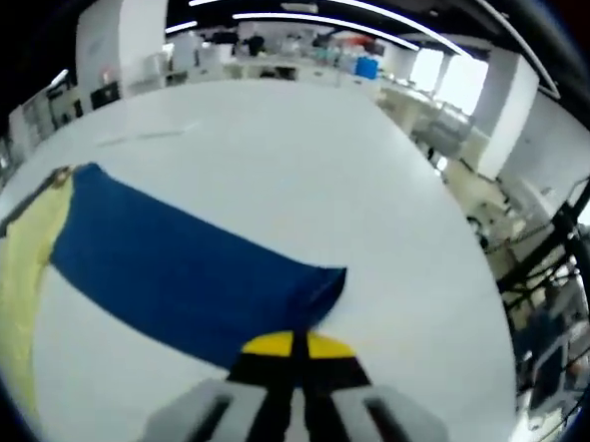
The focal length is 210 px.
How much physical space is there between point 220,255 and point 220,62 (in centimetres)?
235.4

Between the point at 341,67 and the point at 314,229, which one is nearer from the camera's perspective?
the point at 314,229

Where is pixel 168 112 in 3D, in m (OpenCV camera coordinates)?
(-0.316, -0.280, 0.402)

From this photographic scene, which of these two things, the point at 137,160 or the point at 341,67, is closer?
the point at 137,160

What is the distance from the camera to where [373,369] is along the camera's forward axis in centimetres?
10.3

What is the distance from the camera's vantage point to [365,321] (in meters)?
0.127

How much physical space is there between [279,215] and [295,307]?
9.3 centimetres

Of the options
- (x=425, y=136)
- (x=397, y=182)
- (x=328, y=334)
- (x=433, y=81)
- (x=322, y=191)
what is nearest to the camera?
(x=328, y=334)

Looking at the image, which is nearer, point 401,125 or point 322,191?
point 322,191

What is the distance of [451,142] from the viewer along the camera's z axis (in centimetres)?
170.2

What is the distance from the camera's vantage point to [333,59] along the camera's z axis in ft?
13.770

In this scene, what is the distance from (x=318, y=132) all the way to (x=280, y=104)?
188 millimetres

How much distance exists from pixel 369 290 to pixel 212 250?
120mm

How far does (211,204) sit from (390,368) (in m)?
0.204

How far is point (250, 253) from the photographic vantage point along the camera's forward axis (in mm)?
143

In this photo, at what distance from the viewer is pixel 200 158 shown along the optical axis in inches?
9.77

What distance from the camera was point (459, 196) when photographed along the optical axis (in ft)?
6.076

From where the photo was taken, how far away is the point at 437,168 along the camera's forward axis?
2.244 meters

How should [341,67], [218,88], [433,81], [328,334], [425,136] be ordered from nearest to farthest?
1. [328,334]
2. [218,88]
3. [425,136]
4. [341,67]
5. [433,81]

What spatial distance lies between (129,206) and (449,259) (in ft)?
1.102

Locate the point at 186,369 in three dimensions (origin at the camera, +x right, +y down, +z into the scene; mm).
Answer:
(-67, 89, 90)

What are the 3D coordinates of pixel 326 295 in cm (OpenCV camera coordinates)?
(1.9, 4.5, 12.0)

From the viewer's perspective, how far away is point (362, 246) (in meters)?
0.173
